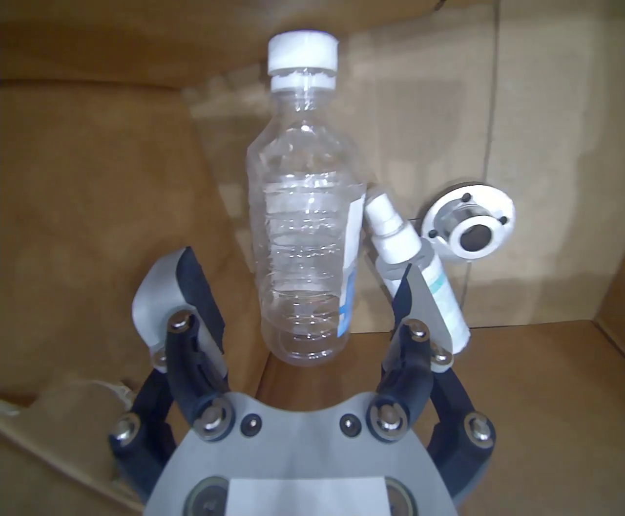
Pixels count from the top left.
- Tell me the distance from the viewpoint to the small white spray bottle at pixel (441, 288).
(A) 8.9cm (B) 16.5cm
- B
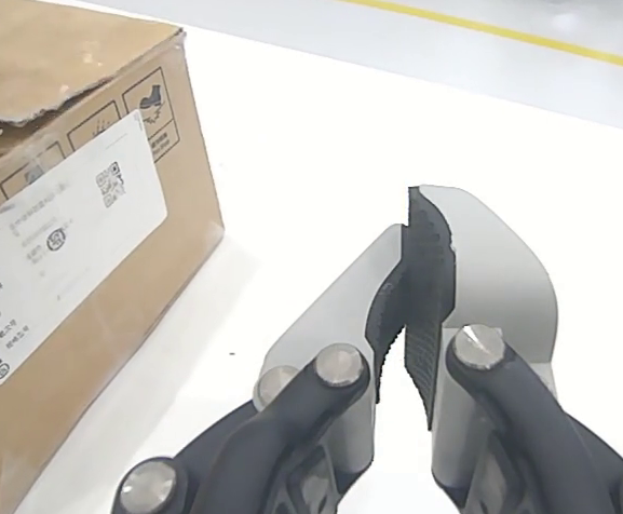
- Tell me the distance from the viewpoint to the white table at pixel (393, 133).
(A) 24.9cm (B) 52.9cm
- B
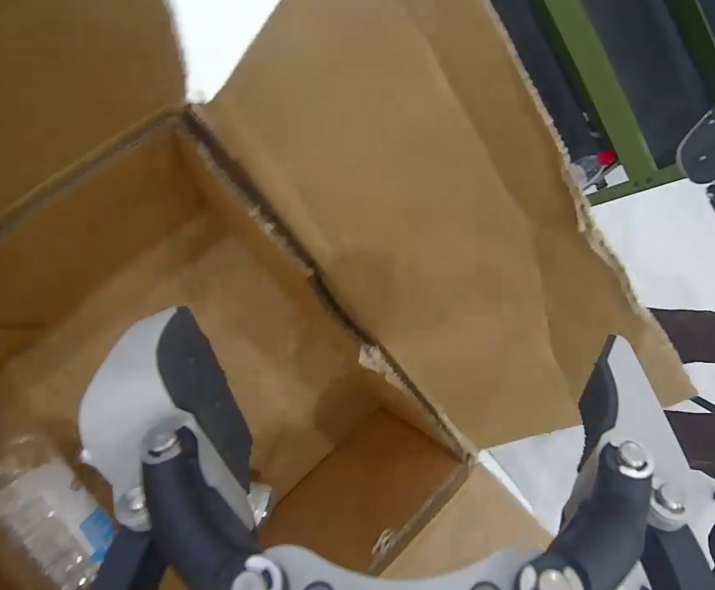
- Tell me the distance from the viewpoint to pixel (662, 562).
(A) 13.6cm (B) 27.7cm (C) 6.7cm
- C
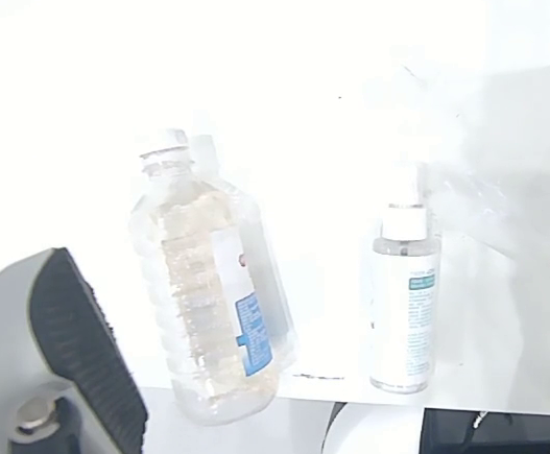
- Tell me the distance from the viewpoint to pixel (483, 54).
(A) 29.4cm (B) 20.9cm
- A
